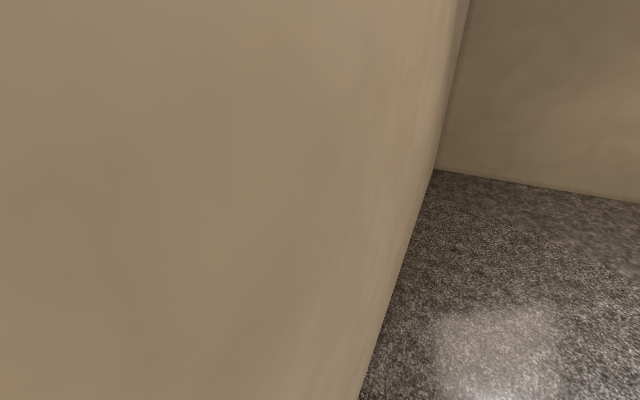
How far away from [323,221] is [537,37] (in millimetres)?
2668

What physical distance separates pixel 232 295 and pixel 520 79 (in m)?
2.88

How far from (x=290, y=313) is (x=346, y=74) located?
33.0cm

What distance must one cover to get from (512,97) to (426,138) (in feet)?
4.82

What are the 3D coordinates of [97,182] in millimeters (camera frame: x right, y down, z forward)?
(-106, -8, 125)

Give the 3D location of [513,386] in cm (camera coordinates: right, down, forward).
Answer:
(102.9, 99.2, 139.5)

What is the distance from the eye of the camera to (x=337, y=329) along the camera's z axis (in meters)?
0.63

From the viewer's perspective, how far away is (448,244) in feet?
7.12

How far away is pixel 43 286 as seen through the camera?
0.12 meters

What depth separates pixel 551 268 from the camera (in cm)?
191.8

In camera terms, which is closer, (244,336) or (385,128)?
(244,336)

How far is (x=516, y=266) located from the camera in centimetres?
195.5

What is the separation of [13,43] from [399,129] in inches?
29.31

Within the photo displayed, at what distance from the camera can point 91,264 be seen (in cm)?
13.0

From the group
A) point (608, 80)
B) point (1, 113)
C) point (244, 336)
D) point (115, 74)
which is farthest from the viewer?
point (608, 80)

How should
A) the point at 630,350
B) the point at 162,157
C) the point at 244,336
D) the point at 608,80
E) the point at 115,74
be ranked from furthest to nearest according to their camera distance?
1. the point at 608,80
2. the point at 630,350
3. the point at 244,336
4. the point at 162,157
5. the point at 115,74

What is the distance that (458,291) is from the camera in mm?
1839

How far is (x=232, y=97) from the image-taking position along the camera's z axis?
0.18 metres

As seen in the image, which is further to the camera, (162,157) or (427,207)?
(427,207)

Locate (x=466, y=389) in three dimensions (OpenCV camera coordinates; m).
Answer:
(0.783, 1.013, 1.402)

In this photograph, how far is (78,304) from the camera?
0.13 meters

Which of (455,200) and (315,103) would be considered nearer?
(315,103)

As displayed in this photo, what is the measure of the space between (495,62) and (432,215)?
4.598 feet
